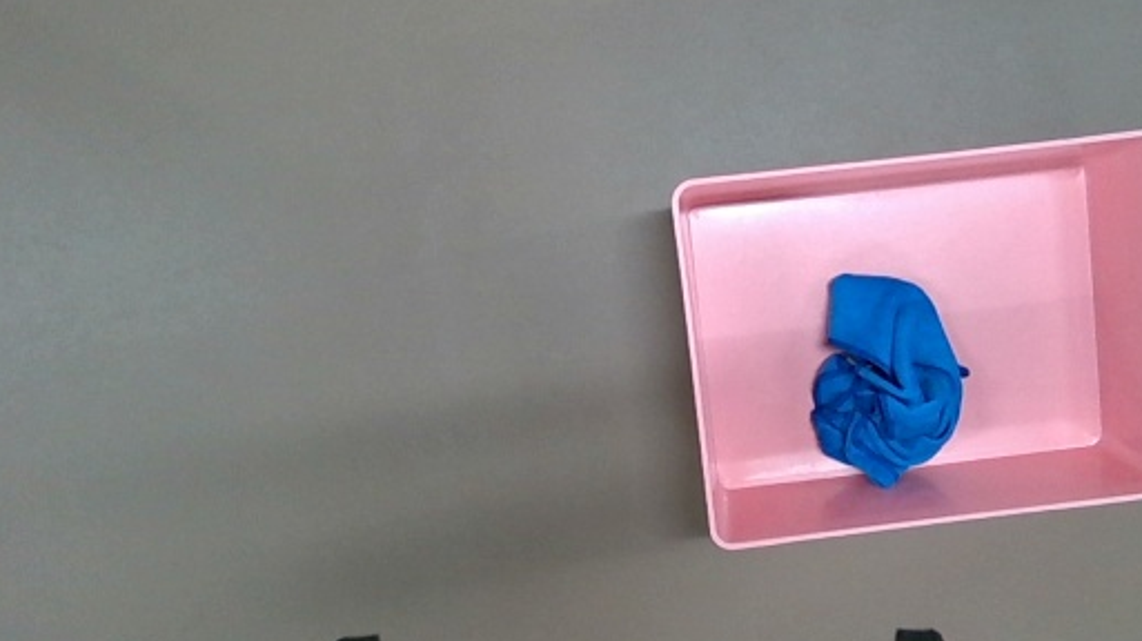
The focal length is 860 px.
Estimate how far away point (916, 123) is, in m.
0.631
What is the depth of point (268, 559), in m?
0.657
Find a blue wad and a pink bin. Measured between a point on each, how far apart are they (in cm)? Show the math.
Blue wad: pixel (887, 381), depth: about 60.5 cm
Pink bin: pixel (927, 165), depth: about 55.8 cm
Offset across the image: about 14.3 cm
Depth offset = 60.5 - 55.8 = 4.7 cm
Straight-line distance = sqrt(offset across the image^2 + depth offset^2) = sqrt(14.3^2 + 4.7^2) = 15.1 cm
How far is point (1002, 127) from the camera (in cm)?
63.2
